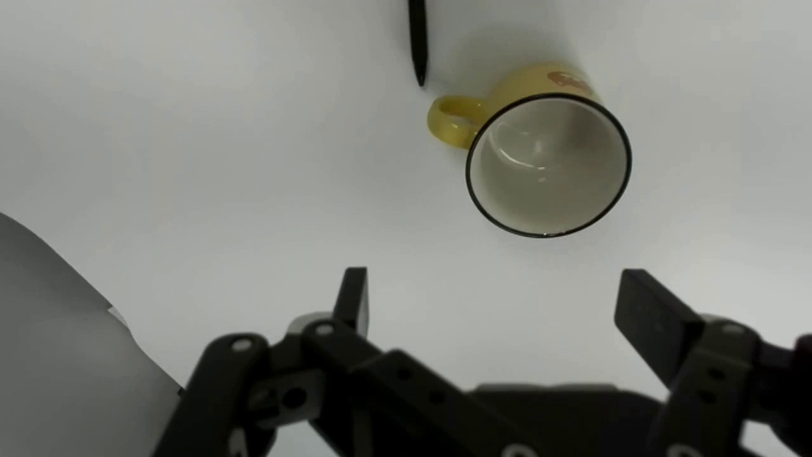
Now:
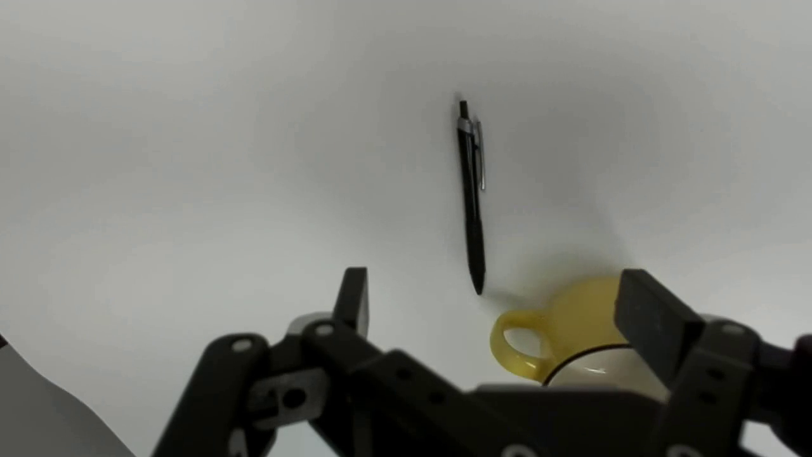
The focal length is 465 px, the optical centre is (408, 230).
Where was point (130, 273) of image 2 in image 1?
[59, 75]
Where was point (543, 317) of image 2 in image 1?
[481, 104]
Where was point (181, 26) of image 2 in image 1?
out of view
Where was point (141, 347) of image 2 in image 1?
[82, 162]
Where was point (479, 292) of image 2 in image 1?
[421, 84]
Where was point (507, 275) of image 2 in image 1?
[450, 66]
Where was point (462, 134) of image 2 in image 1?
out of view
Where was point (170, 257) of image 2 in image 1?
[100, 53]
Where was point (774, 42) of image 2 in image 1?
out of view
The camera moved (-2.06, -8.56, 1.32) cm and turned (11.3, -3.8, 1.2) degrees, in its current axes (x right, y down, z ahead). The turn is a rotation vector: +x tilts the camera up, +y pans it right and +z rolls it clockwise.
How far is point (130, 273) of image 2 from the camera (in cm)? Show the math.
In image 1: (59, 75)
Lens distortion: small
With the camera's turn undone = (59, 75) rotated by (-11.3, 3.8, -1.2) degrees = (116, 183)
Parallax in y = 183 - 273 = -90 px
Pixels from centre = 183 - 230 = -47 px
Depth = (focal length × move down - pixels from centre × move ahead) / parallax = (465 × (-8.56) - (-47) × 1.32) / (-90) = (-3980.4 - (-62.04)) / (-90) = -3918.36 / (-90) = 43.5 cm
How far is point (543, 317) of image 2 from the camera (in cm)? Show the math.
In image 1: (481, 104)
Lens distortion: small
With the camera's turn undone = (481, 104) rotated by (-11.3, 3.8, -1.2) degrees = (508, 196)
Parallax in y = 196 - 317 = -121 px
Pixels from centre = 196 - 230 = -34 px
Depth = (focal length × move down - pixels from centre × move ahead) / parallax = (465 × (-8.56) - (-34) × 1.32) / (-121) = (-3980.4 - (-44.88)) / (-121) = -3935.52 / (-121) = 32.5 cm
